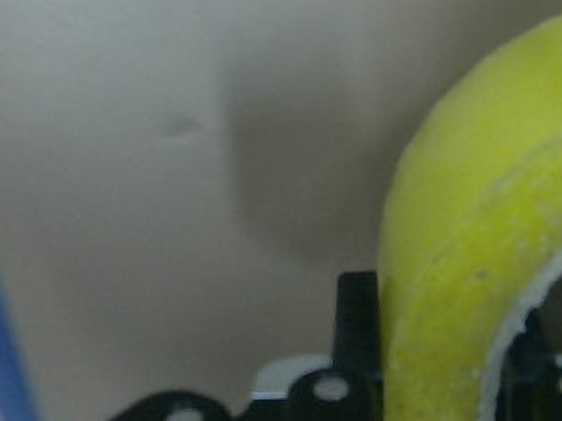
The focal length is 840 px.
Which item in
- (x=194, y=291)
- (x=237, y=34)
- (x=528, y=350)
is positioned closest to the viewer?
(x=528, y=350)

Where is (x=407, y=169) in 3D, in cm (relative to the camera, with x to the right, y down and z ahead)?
(2.3, -0.8, 15.4)

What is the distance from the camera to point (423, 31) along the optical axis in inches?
6.86

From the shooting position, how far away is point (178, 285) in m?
0.20

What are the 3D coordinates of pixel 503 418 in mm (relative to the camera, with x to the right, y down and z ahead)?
(35, 32, 131)

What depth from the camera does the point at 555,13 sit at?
0.559 feet

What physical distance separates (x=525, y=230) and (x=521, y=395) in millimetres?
23

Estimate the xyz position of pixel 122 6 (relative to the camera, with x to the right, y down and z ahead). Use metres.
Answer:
(-0.033, -0.043, 0.175)

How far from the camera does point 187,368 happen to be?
209 mm

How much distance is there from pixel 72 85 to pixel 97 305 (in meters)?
0.05

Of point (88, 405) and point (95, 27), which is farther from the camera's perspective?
point (88, 405)

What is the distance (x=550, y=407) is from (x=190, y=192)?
0.341ft

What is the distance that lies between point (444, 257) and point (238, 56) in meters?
0.08

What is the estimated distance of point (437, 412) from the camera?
127 millimetres

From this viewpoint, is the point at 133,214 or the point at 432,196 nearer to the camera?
the point at 432,196

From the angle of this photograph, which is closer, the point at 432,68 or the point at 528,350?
the point at 528,350

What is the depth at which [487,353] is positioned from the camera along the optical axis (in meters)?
0.12

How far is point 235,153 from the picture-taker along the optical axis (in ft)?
0.61

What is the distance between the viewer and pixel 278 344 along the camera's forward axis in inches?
8.12

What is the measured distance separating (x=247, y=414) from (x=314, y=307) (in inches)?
3.35

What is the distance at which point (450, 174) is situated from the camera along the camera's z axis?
133mm

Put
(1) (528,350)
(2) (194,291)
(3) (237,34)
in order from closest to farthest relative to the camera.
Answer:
(1) (528,350), (3) (237,34), (2) (194,291)

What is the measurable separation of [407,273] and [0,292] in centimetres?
11.1
